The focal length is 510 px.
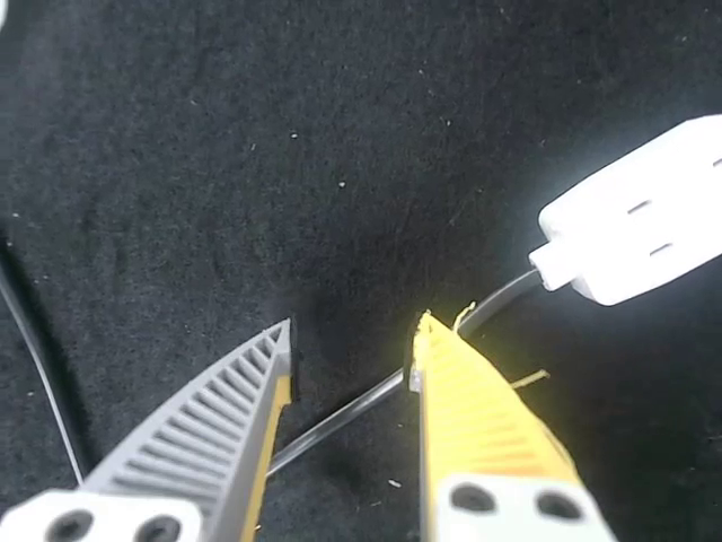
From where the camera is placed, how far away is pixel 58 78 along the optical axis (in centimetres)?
13.3

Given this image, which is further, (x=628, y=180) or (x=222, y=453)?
(x=628, y=180)

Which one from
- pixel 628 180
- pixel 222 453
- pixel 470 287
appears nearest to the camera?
pixel 222 453

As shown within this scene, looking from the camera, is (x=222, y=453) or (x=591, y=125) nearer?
(x=222, y=453)

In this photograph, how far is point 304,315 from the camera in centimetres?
14.1

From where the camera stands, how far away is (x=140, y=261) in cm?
13.8

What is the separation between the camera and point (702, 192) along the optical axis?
123mm

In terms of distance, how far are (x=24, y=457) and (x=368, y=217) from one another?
0.379 feet

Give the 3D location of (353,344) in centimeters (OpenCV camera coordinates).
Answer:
(0.2, 2.2, 14.2)

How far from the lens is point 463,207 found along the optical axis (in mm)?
140

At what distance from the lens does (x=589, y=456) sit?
148mm

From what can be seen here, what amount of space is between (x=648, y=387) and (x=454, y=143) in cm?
8.8

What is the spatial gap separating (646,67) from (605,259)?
57 mm

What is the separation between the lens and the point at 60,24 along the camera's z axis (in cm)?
13.2

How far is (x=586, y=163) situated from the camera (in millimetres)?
141

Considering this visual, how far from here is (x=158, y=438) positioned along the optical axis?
0.291 feet

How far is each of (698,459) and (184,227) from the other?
160 mm

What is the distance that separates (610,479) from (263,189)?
0.128 m

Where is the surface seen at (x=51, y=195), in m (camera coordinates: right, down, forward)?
(-0.078, -0.018, 0.136)

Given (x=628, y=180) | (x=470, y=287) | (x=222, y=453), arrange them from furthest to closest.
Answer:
1. (x=470, y=287)
2. (x=628, y=180)
3. (x=222, y=453)

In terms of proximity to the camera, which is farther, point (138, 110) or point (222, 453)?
point (138, 110)

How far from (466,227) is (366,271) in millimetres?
30

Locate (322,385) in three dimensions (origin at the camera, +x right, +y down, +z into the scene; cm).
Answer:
(-0.7, 3.3, 14.3)
